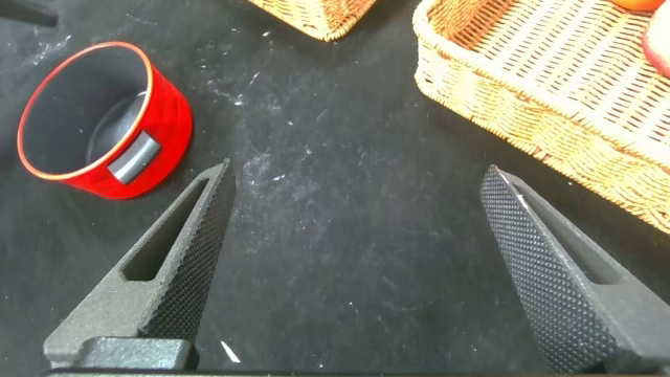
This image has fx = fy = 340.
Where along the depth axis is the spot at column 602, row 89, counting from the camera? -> 26.3 centimeters
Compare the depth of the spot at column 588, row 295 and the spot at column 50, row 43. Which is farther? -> The spot at column 50, row 43
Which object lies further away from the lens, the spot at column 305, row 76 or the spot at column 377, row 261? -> The spot at column 305, row 76
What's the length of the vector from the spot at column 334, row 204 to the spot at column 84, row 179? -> 21.8 centimeters
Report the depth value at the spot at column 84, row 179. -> 29.3 centimeters
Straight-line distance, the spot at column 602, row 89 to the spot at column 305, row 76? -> 25.5 centimeters
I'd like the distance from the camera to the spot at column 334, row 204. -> 29.0 centimeters
